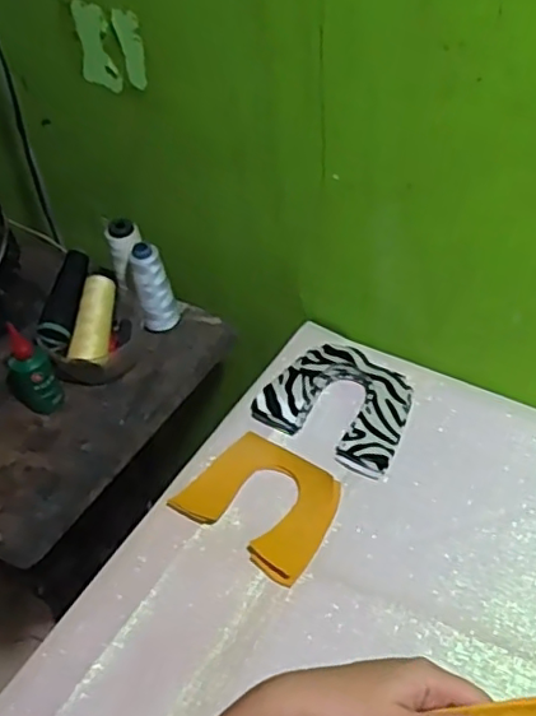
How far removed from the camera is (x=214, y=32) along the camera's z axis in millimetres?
738

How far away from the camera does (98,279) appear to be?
878mm

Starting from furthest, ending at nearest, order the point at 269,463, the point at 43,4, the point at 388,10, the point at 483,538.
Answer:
the point at 43,4 → the point at 269,463 → the point at 483,538 → the point at 388,10

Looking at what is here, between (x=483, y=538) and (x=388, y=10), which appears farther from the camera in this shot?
(x=483, y=538)

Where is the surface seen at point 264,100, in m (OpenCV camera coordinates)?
(-0.002, -0.249, 0.740)

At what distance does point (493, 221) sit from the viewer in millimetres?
662

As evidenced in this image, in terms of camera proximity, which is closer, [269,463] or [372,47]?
[372,47]

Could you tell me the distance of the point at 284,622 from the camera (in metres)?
0.64

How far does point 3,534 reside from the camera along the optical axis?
2.407 ft

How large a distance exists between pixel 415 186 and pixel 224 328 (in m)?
0.34

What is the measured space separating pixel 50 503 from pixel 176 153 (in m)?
0.41

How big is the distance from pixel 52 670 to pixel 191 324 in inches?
18.36

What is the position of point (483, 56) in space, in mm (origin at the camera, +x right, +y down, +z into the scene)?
(167, -230, 579)

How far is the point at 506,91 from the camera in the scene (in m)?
0.59

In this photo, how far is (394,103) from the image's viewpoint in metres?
0.65

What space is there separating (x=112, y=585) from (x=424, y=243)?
452 millimetres

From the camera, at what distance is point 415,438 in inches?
29.77

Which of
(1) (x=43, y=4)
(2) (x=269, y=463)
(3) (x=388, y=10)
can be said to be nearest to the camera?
(3) (x=388, y=10)

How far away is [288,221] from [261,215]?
0.109ft

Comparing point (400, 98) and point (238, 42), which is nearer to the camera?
point (400, 98)

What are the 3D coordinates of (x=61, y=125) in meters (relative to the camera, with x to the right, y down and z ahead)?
(-0.251, -0.280, 0.934)

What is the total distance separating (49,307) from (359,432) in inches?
15.41

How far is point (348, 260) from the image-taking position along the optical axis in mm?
807
